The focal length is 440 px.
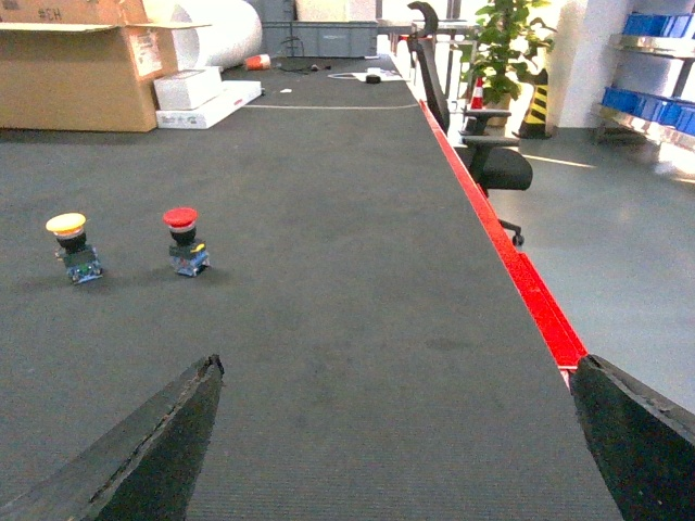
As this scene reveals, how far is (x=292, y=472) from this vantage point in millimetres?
316

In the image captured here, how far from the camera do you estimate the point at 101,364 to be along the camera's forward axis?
405mm

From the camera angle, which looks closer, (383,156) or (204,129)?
(383,156)

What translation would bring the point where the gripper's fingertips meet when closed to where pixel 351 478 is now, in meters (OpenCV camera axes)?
(-0.012, 0.127, 0.212)

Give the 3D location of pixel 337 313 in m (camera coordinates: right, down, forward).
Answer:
(-0.019, 0.048, 0.477)

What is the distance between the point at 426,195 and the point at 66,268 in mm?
561

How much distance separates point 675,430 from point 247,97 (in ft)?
5.194

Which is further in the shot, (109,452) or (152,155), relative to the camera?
(152,155)

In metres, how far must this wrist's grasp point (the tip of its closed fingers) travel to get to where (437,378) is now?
0.310

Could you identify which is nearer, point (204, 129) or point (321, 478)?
point (321, 478)

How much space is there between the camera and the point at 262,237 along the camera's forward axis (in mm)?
639

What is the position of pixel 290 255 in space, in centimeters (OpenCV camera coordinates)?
(-8.7, -1.9, 58.9)

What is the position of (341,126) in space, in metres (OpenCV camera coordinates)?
(-0.037, -0.402, 1.225)

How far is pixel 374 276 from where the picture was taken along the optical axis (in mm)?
547

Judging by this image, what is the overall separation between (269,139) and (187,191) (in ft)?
1.182

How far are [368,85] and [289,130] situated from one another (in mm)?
837

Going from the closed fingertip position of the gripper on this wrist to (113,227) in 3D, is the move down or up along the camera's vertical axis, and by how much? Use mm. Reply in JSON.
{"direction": "up", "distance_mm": 87}

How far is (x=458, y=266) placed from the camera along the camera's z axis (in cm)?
57.3

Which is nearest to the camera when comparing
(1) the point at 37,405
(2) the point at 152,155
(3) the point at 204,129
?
(1) the point at 37,405

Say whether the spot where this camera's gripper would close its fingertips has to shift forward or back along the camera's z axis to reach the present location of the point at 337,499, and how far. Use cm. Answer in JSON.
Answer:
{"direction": "forward", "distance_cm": 19.9}

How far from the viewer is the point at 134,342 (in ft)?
1.415

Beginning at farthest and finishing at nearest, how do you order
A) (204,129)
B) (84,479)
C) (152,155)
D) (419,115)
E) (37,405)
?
(419,115) > (204,129) > (152,155) > (37,405) > (84,479)

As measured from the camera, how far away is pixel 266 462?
32.2cm

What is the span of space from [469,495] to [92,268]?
0.477 m

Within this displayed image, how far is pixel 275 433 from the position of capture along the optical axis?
343 mm

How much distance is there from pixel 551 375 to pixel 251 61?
7.544ft

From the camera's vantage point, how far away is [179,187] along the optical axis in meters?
0.816
